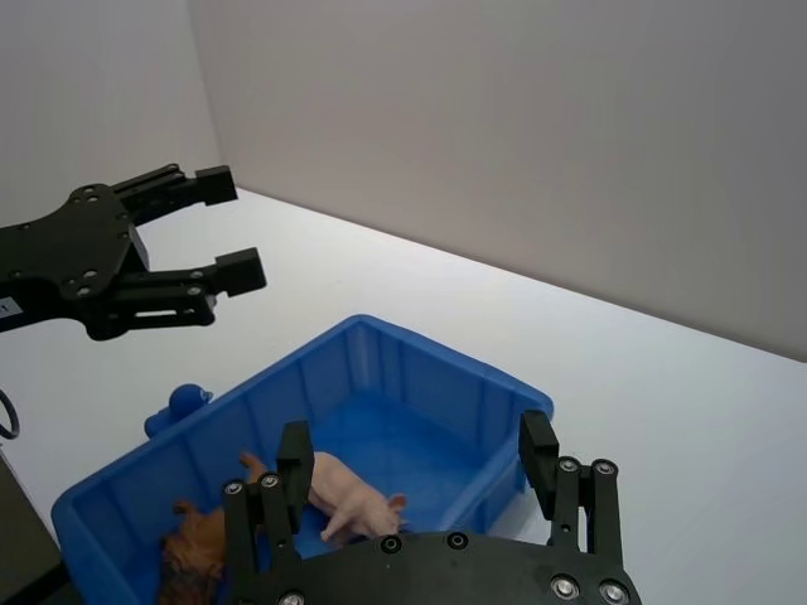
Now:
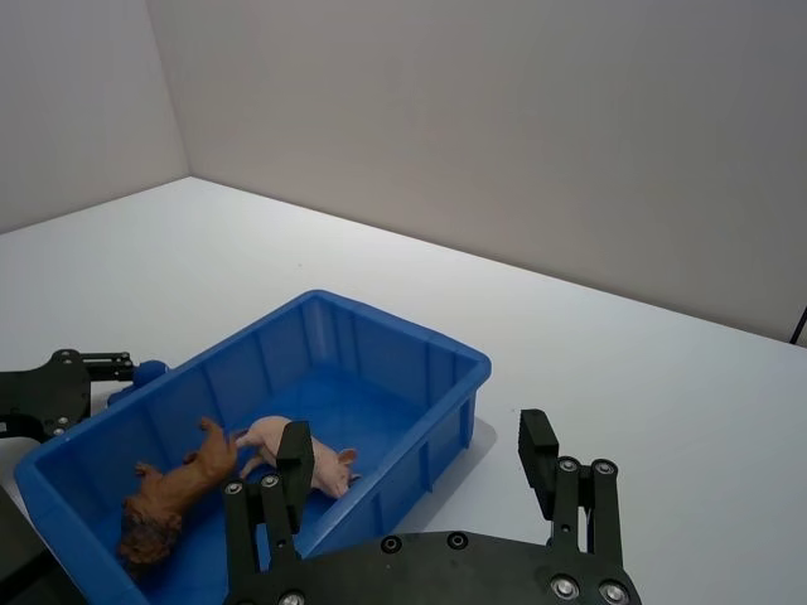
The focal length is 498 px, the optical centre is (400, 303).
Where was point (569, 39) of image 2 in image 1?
[636, 51]
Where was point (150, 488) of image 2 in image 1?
[190, 530]
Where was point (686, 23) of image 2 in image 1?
[774, 32]
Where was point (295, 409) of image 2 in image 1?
[338, 442]
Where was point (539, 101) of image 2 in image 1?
[599, 116]
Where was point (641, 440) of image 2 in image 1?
[716, 492]
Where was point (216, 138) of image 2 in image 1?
[256, 148]
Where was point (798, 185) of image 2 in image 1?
out of view
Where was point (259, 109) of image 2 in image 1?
[300, 120]
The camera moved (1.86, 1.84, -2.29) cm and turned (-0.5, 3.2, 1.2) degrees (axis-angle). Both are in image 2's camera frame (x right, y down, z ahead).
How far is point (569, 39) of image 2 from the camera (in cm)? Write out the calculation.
Same point in image 1: (636, 51)
Lens distortion: small
Corrected for the turn = (636, 51) rotated by (0.5, -3.2, -1.2) degrees = (599, 47)
Parallax in x = 599 − 569 = 30 px
Pixels from centre = 599 − 400 = 199 px
Depth = (focal length × move right − pixels from centre × move ahead) ÷ parallax = (498 × 1.86 − 199 × (-2.29)) ÷ 30 = (926.28 − (-455.71)) ÷ 30 = 1381.99 ÷ 30 = 46.1 cm
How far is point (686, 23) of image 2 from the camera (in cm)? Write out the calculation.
Same point in image 1: (774, 32)
Lens distortion: small
Corrected for the turn = (774, 32) rotated by (0.5, -3.2, -1.2) degrees = (728, 30)
Parallax in x = 728 − 686 = 42 px
Pixels from centre = 728 − 400 = 328 px
Depth = (focal length × move right − pixels from centre × move ahead) ÷ parallax = (498 × 1.86 − 328 × (-2.29)) ÷ 42 = (926.28 − (-751.12)) ÷ 42 = 1677.4 ÷ 42 = 39.9 cm
